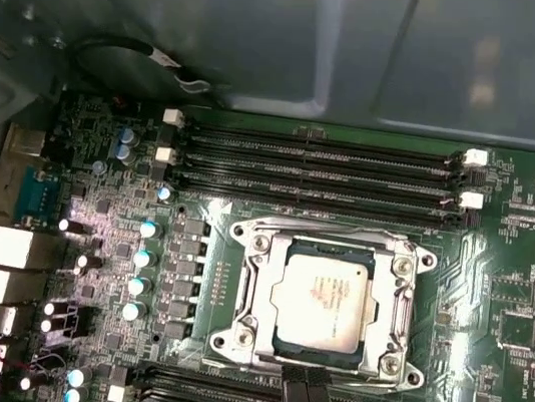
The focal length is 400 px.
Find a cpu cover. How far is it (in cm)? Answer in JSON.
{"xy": [400, 288], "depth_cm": 18.7}
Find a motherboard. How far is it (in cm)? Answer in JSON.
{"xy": [516, 300], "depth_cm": 18.8}
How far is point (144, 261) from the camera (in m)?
0.197
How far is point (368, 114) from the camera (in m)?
0.193
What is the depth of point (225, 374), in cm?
19.3
